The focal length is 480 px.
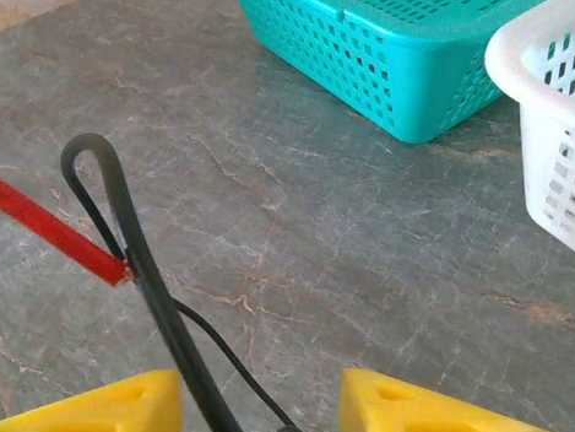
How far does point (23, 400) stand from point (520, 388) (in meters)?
0.240

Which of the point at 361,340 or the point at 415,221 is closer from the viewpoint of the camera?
the point at 361,340

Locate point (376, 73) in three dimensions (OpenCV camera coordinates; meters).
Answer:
(0.052, -0.083, 0.282)

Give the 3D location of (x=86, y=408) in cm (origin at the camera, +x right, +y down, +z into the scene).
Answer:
(-3.1, 3.0, 7.3)

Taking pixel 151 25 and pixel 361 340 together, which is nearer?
pixel 361 340

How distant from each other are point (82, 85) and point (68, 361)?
0.262 m

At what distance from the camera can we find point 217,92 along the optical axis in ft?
1.259

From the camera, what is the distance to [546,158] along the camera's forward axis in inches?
8.59

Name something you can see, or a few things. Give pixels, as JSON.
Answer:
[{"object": "black cable", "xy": [157, 313]}]

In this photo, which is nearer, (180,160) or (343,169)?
(343,169)

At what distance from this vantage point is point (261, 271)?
0.272 m

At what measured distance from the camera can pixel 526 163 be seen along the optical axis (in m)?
0.239

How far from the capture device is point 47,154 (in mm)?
357

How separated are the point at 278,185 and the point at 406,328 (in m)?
0.121

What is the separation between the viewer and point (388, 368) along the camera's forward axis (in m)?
0.232

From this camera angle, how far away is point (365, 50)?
0.891ft

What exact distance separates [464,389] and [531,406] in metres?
0.028

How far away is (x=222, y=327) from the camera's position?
0.253 metres
